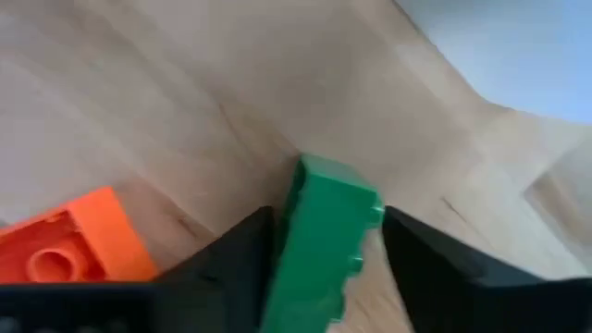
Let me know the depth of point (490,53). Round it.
10 cm
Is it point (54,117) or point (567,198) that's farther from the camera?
Point (567,198)
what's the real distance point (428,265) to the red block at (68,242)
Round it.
10 cm
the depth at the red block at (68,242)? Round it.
8 cm
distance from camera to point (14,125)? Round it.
9 cm
